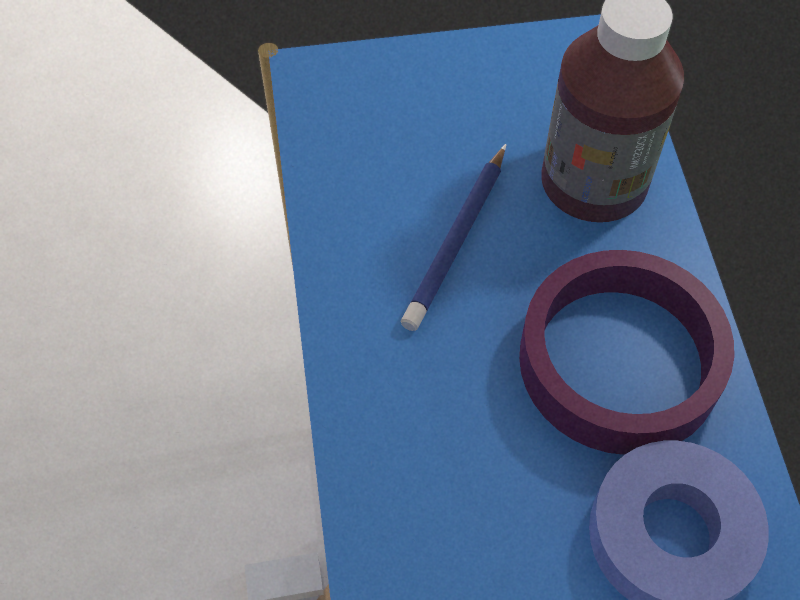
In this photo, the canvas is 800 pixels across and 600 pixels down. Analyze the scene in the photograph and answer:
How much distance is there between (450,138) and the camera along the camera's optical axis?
0.57 m

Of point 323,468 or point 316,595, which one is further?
point 316,595

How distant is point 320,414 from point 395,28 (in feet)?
6.53

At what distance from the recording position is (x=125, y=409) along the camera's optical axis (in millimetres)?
1073

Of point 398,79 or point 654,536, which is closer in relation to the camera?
point 654,536

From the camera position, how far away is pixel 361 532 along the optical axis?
464 mm

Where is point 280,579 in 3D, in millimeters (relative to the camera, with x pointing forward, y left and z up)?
(968, 107, -251)

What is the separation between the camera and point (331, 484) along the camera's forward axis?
1.559 ft

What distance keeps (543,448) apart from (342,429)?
0.09 m

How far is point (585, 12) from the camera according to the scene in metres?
2.40

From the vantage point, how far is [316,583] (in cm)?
96.6

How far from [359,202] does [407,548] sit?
0.601ft

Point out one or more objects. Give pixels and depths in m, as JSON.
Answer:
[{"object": "pen", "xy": [452, 243], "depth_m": 0.530}, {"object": "bottle", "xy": [612, 112], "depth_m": 0.477}]

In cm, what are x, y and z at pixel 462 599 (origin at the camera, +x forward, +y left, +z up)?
(44.9, -2.6, -12.5)

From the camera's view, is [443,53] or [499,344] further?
[443,53]

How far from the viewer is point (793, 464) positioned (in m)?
1.85

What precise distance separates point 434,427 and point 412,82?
20.7 cm

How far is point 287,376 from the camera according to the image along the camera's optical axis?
109.2 cm
